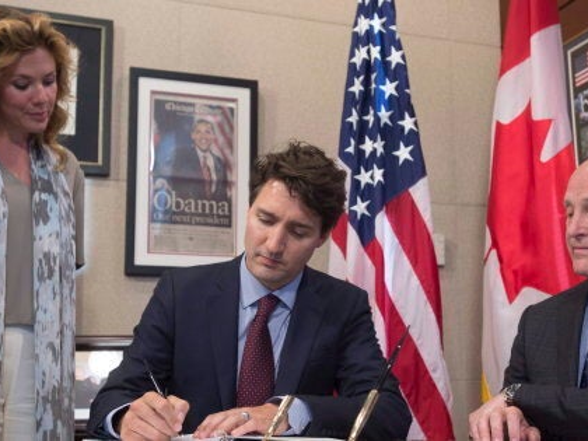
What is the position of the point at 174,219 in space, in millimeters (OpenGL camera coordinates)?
(-458, 5, -3333)

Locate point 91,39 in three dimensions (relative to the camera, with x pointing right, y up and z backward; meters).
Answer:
(-0.77, 0.69, -3.31)

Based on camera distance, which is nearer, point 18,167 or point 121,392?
point 121,392

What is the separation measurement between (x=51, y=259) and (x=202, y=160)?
1.32 meters

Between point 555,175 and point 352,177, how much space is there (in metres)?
0.74

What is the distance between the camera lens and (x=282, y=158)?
6.82 feet

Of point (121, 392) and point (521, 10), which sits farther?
point (521, 10)

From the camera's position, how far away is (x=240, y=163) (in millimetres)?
3457

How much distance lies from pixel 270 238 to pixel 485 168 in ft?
6.94

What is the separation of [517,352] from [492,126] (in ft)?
5.40

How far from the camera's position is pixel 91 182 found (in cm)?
327

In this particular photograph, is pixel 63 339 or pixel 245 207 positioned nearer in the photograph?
pixel 63 339

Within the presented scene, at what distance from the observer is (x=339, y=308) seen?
2084 millimetres

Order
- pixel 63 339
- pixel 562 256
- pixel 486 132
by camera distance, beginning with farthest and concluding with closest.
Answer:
pixel 486 132 > pixel 562 256 > pixel 63 339

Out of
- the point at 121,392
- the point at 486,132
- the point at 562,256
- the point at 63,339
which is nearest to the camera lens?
the point at 121,392

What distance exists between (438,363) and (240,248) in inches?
34.9

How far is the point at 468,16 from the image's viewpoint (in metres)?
4.01

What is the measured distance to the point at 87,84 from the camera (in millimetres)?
3282

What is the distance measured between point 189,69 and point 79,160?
0.60 meters

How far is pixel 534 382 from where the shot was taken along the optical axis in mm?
2155

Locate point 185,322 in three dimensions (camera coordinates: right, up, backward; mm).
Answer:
(-248, -234, -1991)

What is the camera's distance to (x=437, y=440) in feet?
9.95

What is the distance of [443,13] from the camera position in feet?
13.0
